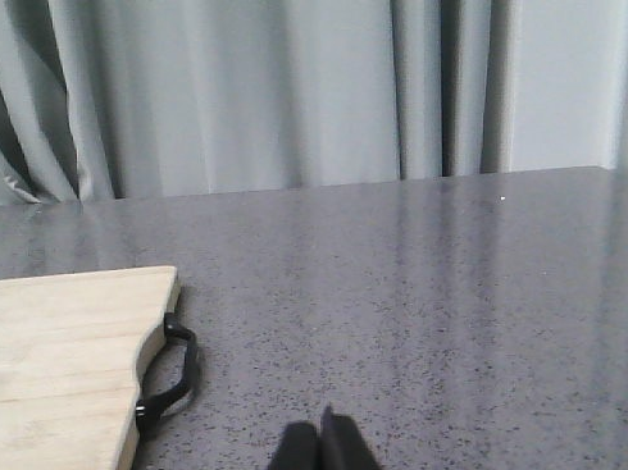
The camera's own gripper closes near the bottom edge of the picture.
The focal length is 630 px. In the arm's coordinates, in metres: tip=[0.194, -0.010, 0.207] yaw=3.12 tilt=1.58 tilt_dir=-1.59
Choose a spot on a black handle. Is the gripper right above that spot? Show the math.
Black handle: at (150, 406)
Where the gripper would land: below the picture
Offset right in the picture ≈ -0.085 m
Offset up in the picture ≈ 0.156 m
Picture right, in the arm's axes = (cos(yaw), sin(yaw)) = (cos(3.12), sin(3.12)) = (-1.000, 0.022)
Picture up, in the arm's axes = (-sin(yaw), cos(yaw)) = (-0.022, -1.000)
Move = offset right * picture right + offset up * picture up = -0.085 * (-1.000, 0.022) + 0.156 * (-0.022, -1.000) = (0.082, -0.158) m
New position = tip + move = (0.194, -0.010) + (0.082, -0.158) = (0.276, -0.168) m
Length of the move = sqrt(0.082^2 + (-0.158)^2) = 0.178 m
Lined up (within 0.02 m)? 0.178 >= 0.02, so no
